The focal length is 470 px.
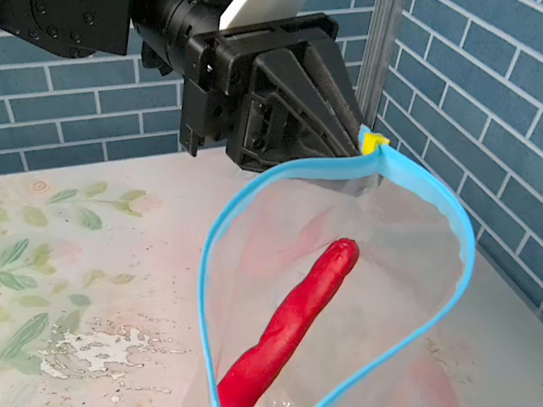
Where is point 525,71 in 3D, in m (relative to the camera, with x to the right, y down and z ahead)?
(0.291, -0.138, 0.602)

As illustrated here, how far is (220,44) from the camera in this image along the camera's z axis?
0.812 feet

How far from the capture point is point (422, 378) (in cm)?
48.9

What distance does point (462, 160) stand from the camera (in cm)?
71.0

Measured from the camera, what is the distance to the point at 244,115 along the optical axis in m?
0.262

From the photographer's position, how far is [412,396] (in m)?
0.472

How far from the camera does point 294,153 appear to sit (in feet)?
0.896

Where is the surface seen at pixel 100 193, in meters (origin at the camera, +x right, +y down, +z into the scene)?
(-0.245, -0.010, 0.664)

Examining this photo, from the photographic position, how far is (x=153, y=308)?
516 millimetres

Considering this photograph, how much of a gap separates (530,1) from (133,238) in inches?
20.87

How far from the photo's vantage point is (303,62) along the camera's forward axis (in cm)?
26.5

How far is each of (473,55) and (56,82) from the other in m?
0.574

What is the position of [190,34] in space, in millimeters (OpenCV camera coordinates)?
(-47, -89, 282)

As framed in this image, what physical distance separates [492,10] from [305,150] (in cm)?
48.3

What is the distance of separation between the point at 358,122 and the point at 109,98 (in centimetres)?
57.2

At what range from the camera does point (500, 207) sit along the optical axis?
65.7 cm
